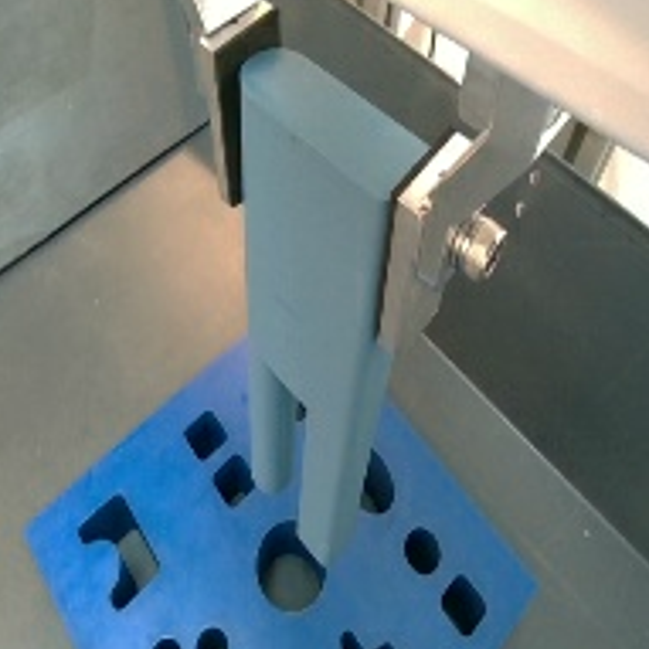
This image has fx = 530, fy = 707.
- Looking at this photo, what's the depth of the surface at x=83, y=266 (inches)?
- 18.8in
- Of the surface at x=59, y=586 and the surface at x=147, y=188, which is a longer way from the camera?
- the surface at x=147, y=188
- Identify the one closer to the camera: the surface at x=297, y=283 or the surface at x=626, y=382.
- the surface at x=297, y=283
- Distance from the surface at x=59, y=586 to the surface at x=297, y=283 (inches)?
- 10.1in
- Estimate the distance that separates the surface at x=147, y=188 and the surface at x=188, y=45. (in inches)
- 4.9in
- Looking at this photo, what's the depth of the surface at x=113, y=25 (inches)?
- 19.6in
